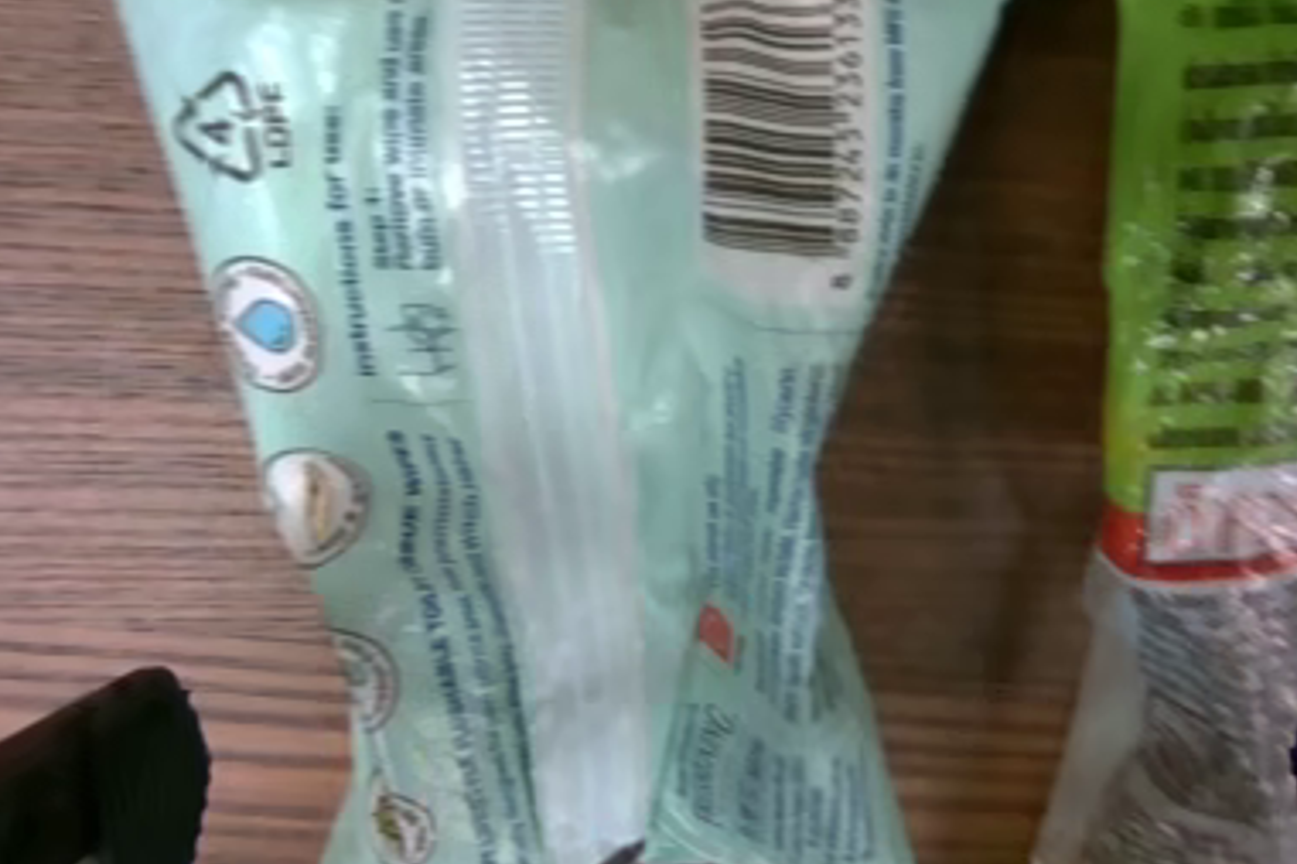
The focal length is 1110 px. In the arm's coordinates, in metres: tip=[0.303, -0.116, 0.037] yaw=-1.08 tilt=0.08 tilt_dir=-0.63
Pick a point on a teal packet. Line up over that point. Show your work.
Teal packet: at (554, 83)
Going straight down, the gripper lands at: (720, 448)
Offset right in the picture ≈ -0.014 m
Offset up in the picture ≈ 0.053 m
Picture right, in the arm's axes = (cos(yaw), sin(yaw)) = (cos(-1.08), sin(-1.08)) = (0.471, -0.882)
Picture up, in the arm's axes = (-sin(yaw), cos(yaw)) = (0.882, 0.471)
Move = offset right × picture right + offset up × picture up = -0.014 × (0.471, -0.882) + 0.053 × (0.882, 0.471) = (0.040, 0.037) m
Target = tip + move = (0.303, -0.116) + (0.040, 0.037) = (0.343, -0.079) m
Length of the move = √(0.040² + 0.037²) = 0.054 m
Lined up before the move (within 0.02 m)? 0.054 ≥ 0.02, so no
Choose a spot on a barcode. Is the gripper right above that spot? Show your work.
Barcode: at (779, 15)
Going straight down, the gripper lands at: (720, 448)
Offset right in the picture ≈ 0.003 m
Offset up in the picture ≈ 0.057 m
Picture right, in the arm's axes = (cos(yaw), sin(yaw)) = (cos(-1.08), sin(-1.08)) = (0.471, -0.882)
Picture up, in the arm's axes = (-sin(yaw), cos(yaw)) = (0.882, 0.471)
Move = offset right × picture right + offset up × picture up = 0.003 × (0.471, -0.882) + 0.057 × (0.882, 0.471) = (0.052, 0.024) m
Target = tip + move = (0.303, -0.116) + (0.052, 0.024) = (0.355, -0.092) m
Length of the move = √(0.052² + 0.024²) = 0.057 m
Lined up (within 0.02 m)? 0.057 ≥ 0.02, so no
